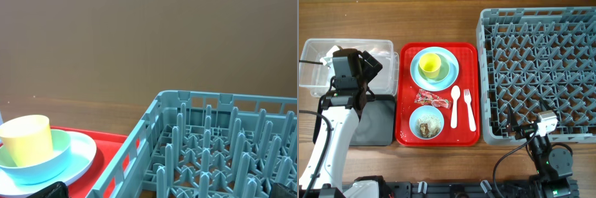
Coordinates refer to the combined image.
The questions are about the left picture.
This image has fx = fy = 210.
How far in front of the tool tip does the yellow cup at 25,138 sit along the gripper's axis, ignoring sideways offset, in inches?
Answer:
Approx. 8.0 inches
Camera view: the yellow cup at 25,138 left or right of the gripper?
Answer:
Left
